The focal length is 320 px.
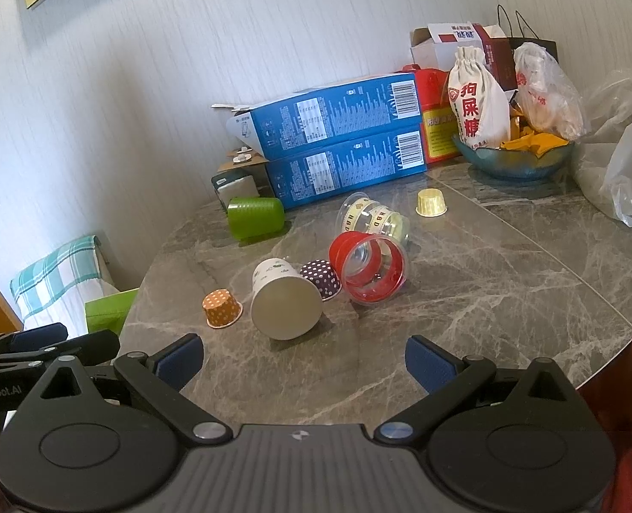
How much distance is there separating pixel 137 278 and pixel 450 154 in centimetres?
92.3

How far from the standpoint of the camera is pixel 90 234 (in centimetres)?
77.6

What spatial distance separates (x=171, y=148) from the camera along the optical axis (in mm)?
728

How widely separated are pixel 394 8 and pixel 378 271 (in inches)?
29.95

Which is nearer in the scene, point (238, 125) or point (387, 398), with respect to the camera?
point (387, 398)

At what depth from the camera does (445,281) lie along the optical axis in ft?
1.08

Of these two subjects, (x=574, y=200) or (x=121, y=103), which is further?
(x=121, y=103)

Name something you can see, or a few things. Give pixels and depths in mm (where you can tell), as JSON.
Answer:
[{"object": "clear HBD-banded cup", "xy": [372, 217]}, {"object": "purple dotted cup", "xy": [323, 278]}, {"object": "yellow cup", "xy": [430, 203], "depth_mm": 443}, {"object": "orange dotted cup", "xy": [221, 309], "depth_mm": 358}, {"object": "white leaf-print paper cup", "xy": [285, 301], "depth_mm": 302}, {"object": "glass bowl", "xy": [513, 158]}]

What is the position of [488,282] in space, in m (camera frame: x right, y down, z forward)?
(0.186, 0.027, 0.307)

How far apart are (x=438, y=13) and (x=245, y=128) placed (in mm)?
674

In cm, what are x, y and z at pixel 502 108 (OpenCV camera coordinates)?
(31.7, -25.3, 43.1)

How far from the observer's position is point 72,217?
2.424 ft

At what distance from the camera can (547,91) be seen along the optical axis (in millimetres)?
348

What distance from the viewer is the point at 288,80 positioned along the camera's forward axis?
706 millimetres

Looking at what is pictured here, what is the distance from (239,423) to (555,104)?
0.60m

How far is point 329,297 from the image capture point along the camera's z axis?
359 millimetres

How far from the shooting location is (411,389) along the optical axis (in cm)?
23.5

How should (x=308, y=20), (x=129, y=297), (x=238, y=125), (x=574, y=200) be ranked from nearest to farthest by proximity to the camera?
1. (x=574, y=200)
2. (x=238, y=125)
3. (x=129, y=297)
4. (x=308, y=20)
